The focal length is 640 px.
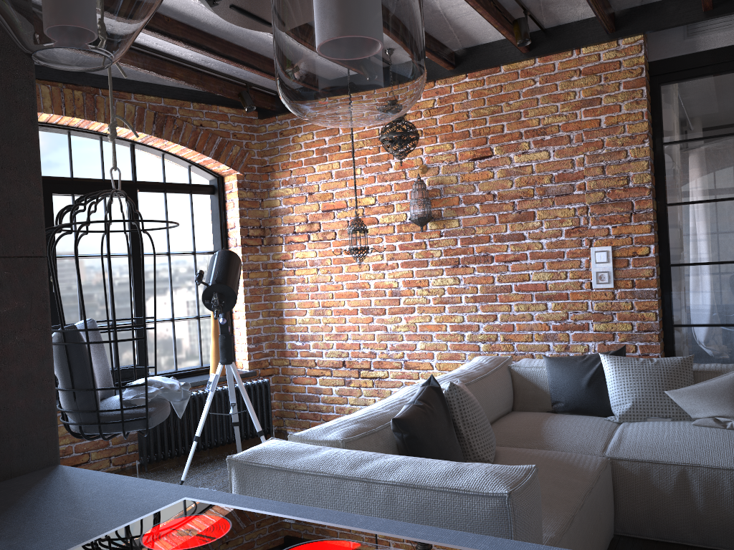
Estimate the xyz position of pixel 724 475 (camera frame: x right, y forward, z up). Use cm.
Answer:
(148, 264, -82)

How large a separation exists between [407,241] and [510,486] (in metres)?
2.99

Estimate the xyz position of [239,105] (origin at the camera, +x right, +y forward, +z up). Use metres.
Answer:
(-1.02, 5.11, 1.40)

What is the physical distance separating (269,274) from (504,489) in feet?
12.4

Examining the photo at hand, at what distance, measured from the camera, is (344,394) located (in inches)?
194

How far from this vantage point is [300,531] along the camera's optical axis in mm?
1033

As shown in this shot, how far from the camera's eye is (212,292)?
394cm

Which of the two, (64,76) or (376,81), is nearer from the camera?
(376,81)

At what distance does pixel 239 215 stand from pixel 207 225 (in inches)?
1482

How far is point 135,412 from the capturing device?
289cm

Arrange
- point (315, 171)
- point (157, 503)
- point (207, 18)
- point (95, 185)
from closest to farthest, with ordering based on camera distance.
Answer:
point (157, 503) → point (207, 18) → point (95, 185) → point (315, 171)

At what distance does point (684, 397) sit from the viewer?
316 centimetres

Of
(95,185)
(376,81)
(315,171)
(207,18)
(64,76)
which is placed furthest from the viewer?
(315,171)

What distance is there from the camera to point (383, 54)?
2.43ft

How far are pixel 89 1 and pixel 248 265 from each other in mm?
4158

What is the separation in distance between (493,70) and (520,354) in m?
1.90

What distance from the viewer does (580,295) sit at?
401cm

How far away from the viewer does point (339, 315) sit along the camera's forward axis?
16.2ft

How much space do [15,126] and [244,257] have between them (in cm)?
366

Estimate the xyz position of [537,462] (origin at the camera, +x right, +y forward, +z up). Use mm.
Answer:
(737, 2742, -791)

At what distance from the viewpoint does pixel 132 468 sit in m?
4.41

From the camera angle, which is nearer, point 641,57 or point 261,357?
point 641,57
